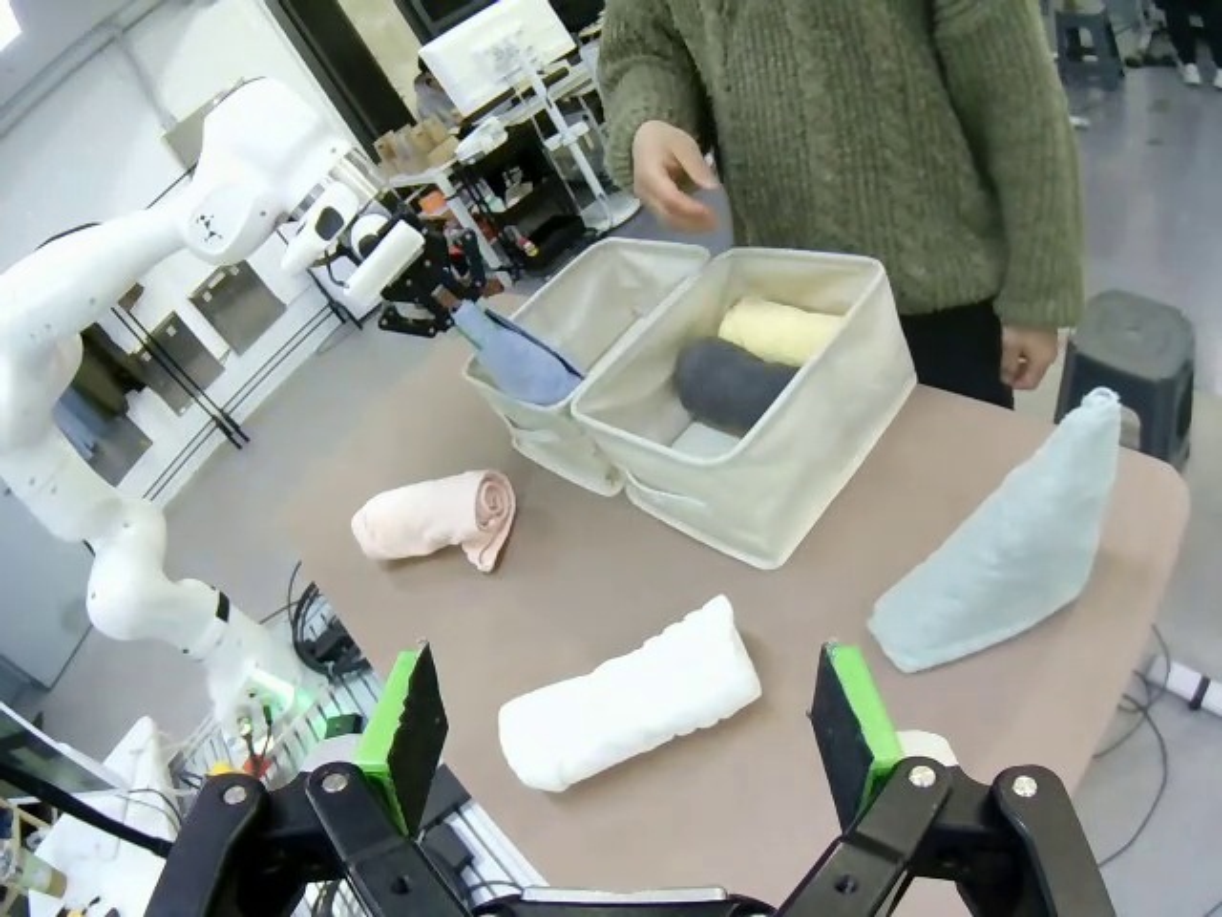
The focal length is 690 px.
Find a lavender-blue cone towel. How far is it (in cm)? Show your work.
Pixel: (516, 360)
Opposite edges: (491, 379), (526, 331)
Apparent size = sqrt((526 - 491)^2 + (379 - 331)^2) = 59 px
Physical size ≈ 6.2 cm
Distance = focal length * physical size / apparent size = 690 * 6.2 / 59 = 72.5 cm
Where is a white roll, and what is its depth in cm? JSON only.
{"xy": [631, 692], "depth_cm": 51.2}
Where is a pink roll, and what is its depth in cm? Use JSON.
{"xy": [440, 518], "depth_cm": 78.3}
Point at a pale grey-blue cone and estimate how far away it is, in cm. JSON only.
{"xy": [1003, 545], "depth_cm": 40.4}
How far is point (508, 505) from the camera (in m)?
0.813
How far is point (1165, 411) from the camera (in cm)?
104.1
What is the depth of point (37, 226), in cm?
285.2
